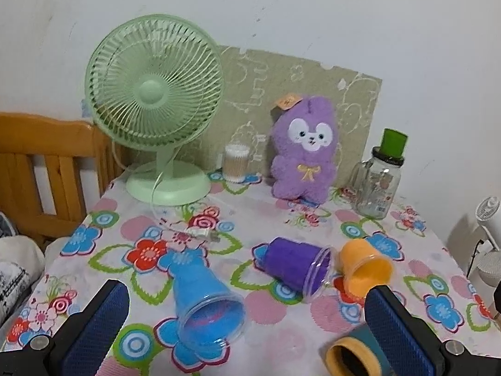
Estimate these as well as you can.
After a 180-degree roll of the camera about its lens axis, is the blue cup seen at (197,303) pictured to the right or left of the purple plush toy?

right

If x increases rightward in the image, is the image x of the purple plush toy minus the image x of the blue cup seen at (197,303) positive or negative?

positive

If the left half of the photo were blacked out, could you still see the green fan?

no

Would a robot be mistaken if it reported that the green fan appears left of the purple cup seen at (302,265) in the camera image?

no

